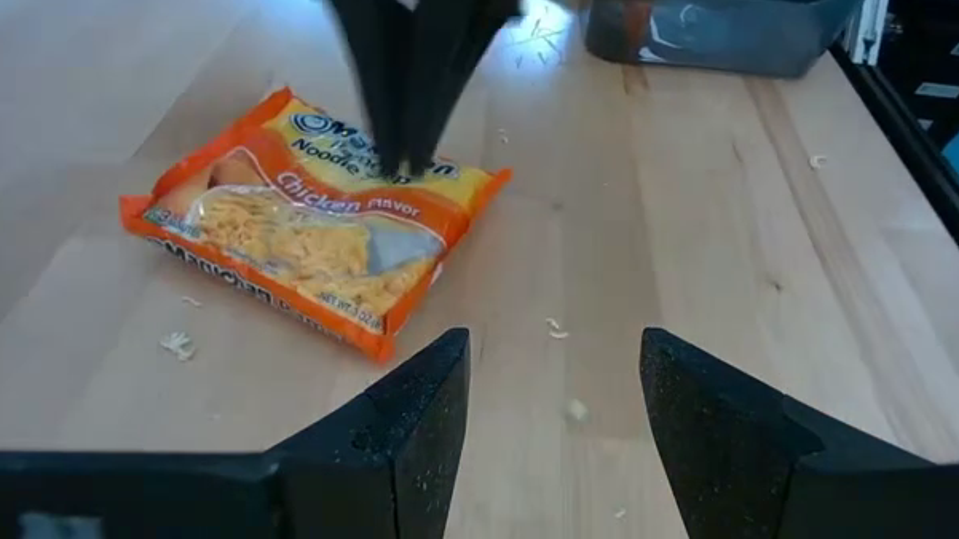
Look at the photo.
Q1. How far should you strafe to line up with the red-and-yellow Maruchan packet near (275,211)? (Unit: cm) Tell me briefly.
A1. Maybe 11.4 centimetres left.

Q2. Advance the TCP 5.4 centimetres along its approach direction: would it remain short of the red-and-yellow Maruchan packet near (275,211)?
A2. yes

